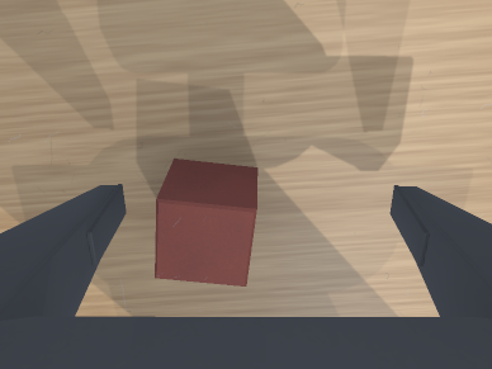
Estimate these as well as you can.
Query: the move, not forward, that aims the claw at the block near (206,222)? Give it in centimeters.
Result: left by 1.6cm, down by 0.3cm
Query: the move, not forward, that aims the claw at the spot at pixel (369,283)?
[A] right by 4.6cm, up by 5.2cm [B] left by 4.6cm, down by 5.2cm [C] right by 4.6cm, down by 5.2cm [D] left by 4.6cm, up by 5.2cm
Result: C
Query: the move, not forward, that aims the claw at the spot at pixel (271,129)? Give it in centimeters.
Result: right by 0.5cm, up by 1.6cm
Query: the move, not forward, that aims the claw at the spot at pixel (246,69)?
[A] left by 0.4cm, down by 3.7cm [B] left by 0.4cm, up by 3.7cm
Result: B
